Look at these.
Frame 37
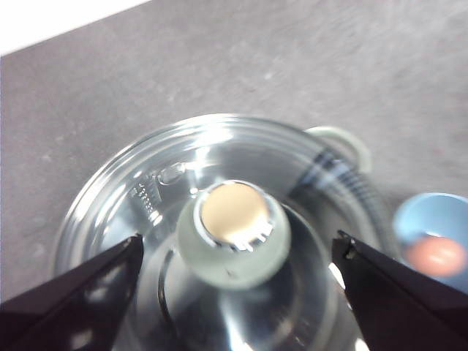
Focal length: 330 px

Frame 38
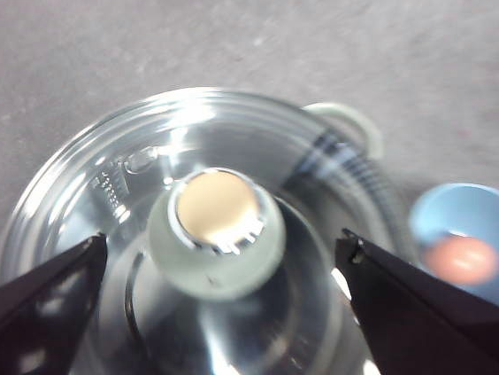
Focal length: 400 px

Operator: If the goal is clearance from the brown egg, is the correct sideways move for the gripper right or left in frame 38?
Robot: Left.
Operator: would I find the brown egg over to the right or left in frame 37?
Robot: Right.
